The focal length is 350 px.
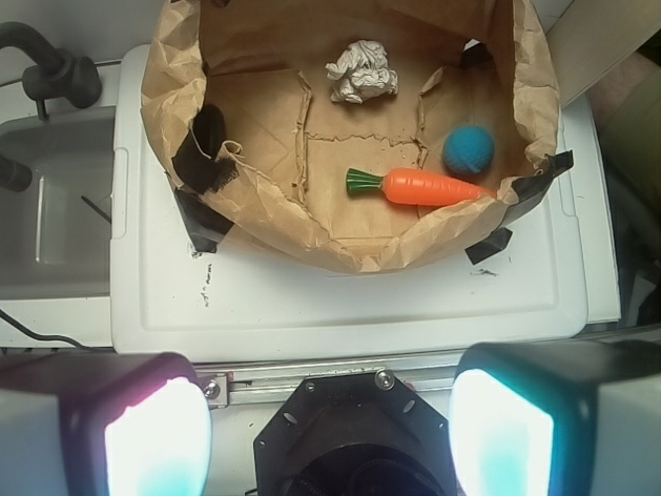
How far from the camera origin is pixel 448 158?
0.934 ft

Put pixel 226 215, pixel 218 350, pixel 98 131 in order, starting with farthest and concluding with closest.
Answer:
pixel 98 131
pixel 218 350
pixel 226 215

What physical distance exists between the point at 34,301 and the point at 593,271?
20.23 inches

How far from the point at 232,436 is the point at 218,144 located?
24.5 centimetres

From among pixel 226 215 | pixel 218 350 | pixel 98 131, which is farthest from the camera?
pixel 98 131

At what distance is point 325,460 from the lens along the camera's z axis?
0.616 ft

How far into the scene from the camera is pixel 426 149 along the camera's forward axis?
0.296 m

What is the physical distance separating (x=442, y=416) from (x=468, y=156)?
0.661 feet

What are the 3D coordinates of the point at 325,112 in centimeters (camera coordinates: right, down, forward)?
(-0.4, -11.8, 30.3)

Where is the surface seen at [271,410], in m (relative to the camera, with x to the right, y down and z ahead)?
(-0.049, 0.135, 0.281)

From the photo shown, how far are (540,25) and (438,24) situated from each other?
80 mm

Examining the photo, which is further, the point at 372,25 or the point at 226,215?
the point at 372,25

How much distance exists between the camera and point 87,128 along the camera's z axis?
1.086 feet

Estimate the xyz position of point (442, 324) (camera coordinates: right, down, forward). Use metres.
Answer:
(0.091, 0.062, 0.282)

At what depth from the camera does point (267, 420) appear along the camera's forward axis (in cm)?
28.0

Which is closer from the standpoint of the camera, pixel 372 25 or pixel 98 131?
pixel 372 25

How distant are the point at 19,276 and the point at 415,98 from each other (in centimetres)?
42.0

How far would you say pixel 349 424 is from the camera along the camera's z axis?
22.5 centimetres

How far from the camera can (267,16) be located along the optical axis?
0.259 m

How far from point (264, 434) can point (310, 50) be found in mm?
320

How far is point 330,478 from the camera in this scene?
18.6 centimetres

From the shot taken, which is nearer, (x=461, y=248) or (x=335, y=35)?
(x=461, y=248)

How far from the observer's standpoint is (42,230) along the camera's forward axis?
13.18 inches
